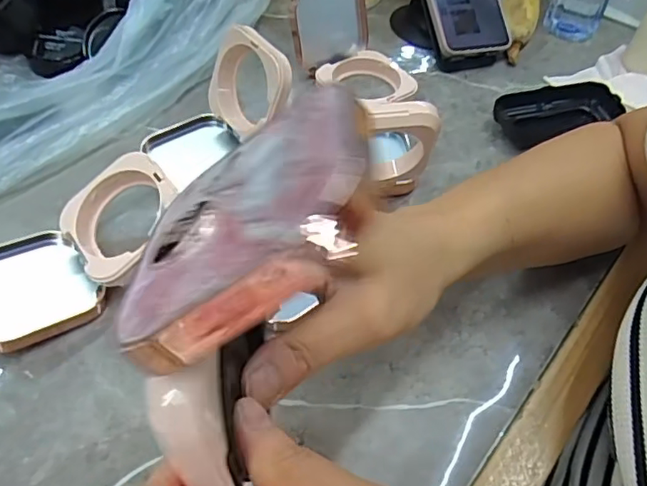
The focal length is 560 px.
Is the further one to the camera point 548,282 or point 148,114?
point 148,114

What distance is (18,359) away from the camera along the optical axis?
1.149 ft

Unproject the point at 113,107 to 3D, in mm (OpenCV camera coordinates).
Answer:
(-164, -106, 451)

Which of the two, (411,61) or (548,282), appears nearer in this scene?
(548,282)

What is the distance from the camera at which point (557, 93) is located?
49.1 cm

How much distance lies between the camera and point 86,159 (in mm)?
455

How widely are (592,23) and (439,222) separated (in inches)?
18.40

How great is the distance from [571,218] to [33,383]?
333 millimetres

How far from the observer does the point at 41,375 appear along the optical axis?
346 millimetres

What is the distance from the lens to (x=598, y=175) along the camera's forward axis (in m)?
0.350

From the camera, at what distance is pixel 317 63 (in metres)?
0.539

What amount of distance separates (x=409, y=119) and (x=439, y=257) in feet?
0.463

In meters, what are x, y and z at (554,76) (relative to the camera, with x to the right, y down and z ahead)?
(0.228, -0.163, 0.542)

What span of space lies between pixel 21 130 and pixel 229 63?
15.4 centimetres

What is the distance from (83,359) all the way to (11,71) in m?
0.305

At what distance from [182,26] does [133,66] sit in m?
0.065

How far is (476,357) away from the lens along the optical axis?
357mm

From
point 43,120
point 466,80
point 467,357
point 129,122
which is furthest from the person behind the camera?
point 466,80

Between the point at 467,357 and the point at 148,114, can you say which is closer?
the point at 467,357

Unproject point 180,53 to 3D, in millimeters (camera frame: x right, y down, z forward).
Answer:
(-119, -160, 482)

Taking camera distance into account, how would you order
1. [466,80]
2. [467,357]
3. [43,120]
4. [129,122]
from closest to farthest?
[467,357]
[43,120]
[129,122]
[466,80]

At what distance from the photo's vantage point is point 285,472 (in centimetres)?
16.9

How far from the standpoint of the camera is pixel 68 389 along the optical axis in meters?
0.341
